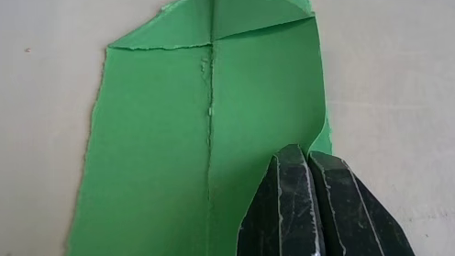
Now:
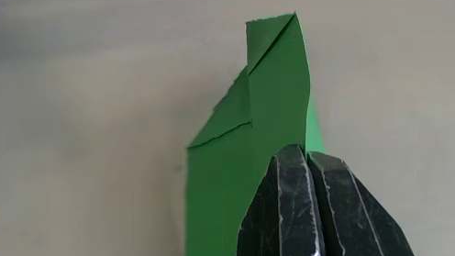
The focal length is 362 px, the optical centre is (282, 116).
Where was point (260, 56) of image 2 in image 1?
moved
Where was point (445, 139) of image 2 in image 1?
out of view
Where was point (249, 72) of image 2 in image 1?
moved
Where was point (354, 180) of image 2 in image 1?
on the gripper
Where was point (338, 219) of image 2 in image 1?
on the gripper
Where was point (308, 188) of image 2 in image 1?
on the gripper
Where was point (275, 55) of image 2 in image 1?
moved
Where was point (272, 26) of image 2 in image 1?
moved
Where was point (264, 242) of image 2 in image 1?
on the gripper
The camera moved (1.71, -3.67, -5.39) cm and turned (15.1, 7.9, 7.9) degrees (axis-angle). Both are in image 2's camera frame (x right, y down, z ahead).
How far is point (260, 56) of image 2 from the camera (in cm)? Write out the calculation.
In image 1: it moved, so can't triangulate
Depth ≈ 14.3 cm
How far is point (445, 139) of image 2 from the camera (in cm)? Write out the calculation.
In image 1: out of view, so can't triangulate
Depth ≈ 18.9 cm
